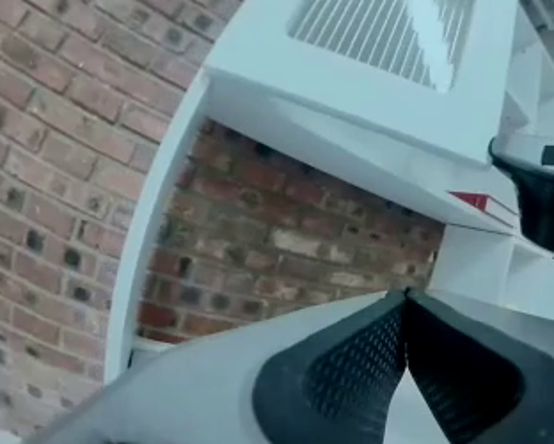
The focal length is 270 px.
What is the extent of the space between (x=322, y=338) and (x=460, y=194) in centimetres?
55.2

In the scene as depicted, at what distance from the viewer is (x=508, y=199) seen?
0.502 m

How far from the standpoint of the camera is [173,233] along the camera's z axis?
1.936ft

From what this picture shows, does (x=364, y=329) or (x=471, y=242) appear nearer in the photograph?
(x=364, y=329)

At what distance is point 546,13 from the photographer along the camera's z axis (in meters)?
0.603

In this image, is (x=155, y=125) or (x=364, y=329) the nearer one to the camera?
(x=364, y=329)

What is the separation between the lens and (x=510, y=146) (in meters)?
0.167

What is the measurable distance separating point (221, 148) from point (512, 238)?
2.328ft

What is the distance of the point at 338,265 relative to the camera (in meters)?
0.707

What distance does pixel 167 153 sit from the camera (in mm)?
273

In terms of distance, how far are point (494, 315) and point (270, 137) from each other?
0.445 m

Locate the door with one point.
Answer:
(387, 4)

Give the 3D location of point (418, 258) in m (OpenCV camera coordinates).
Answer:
(0.432, 0.134, 0.785)

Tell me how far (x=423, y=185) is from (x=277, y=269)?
1.309ft

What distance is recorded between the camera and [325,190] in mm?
656

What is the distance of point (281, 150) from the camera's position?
1.777ft

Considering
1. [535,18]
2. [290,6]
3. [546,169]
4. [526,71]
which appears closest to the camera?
[546,169]

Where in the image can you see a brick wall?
(16, 57)

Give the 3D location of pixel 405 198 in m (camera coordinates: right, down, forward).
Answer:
(0.268, -0.044, 0.528)
